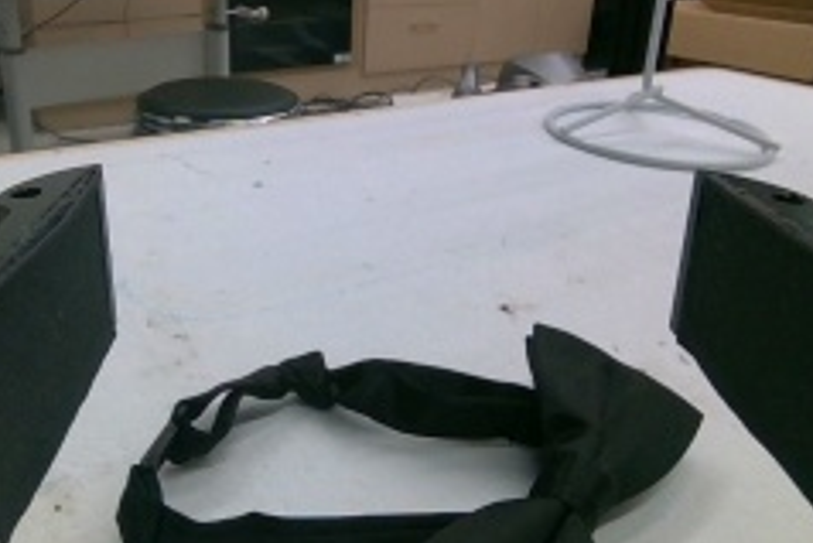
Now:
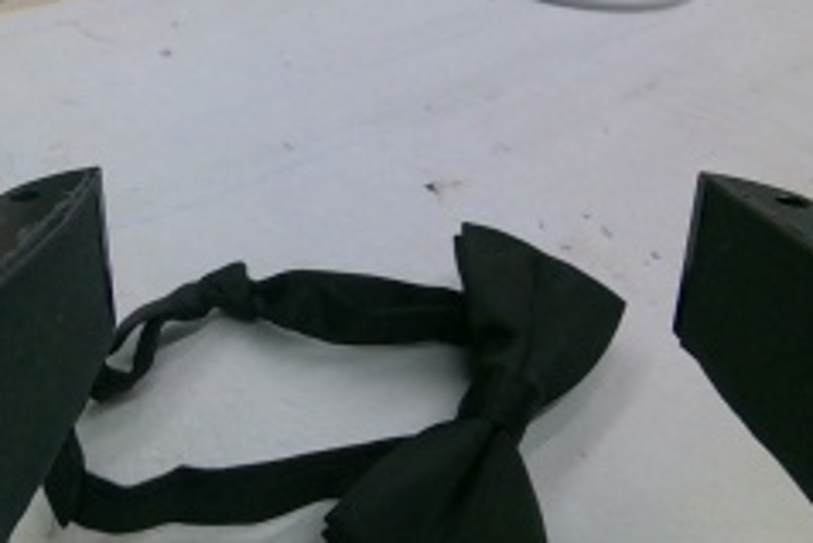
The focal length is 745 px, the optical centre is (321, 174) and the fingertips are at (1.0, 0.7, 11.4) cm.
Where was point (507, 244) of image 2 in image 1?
[580, 347]
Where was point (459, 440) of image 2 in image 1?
[530, 516]
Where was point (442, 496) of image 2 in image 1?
out of view
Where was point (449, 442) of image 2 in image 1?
[519, 516]
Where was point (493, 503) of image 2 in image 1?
out of view
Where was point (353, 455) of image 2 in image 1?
[421, 526]
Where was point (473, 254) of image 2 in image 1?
[545, 353]
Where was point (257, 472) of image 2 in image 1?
[327, 527]
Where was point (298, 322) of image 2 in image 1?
[372, 408]
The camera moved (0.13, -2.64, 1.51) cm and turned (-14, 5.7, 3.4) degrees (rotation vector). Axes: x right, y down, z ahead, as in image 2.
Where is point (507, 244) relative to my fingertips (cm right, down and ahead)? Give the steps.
In image 1: (580, 347)
Lens distortion: small
Corrected for the turn = (580, 347) rotated by (14, -5.7, -3.4) degrees = (498, 147)
Disparity in y = 147 − 244 = -97 px
Pixels from centre = 147 − 174 = -27 px
Depth = (focal length × move down − pixels from centre × move ahead) ÷ disparity = (745 × (-2.64) − (-27) × 1.51) ÷ (-97) = (-1966.8 − (-40.77)) ÷ (-97) = -1926.03 ÷ (-97) = 19.9 cm
Right of the camera = (x − centre x) × depth ÷ focal length = (507 − 321) × 19.9 ÷ 745 = 5.0 cm
Down from the camera = (y − centre y) × depth ÷ focal length = (244 − 174) × 19.9 ÷ 745 = 1.9 cm
From the fingertips = (right, down, depth) − fingertips = (5.0, 1.9, 19.9) − (1.0, 0.7, 11.4) = (4.0, 1.2, 8.5) cm
Between the fingers? no
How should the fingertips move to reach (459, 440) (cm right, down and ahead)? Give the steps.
In image 1: (530, 516)
Lens distortion: small
Corrected for the turn = (530, 516) rotated by (14, -5.7, -3.4) degrees = (452, 300)
Disparity in y = 300 − 440 = -140 px
Pixels from centre = 300 − 174 = 126 px
Depth = (focal length × move down − pixels from centre × move ahead) ÷ disparity = (745 × (-2.64) − 126 × 1.51) ÷ (-140) = (-1966.8 − 190.26) ÷ (-140) = -2157.06 ÷ (-140) = 15.4 cm
Right of the camera = (x − centre x) × depth ÷ focal length = (459 − 321) × 15.4 ÷ 745 = 2.9 cm
Down from the camera = (y − centre y) × depth ÷ focal length = (440 − 174) × 15.4 ÷ 745 = 5.5 cm
From the fingertips = (right, down, depth) − fingertips = (2.9, 5.5, 15.4) − (1.0, 0.7, 11.4) = (1.9, 4.8, 4.0) cm
Between the fingers? no
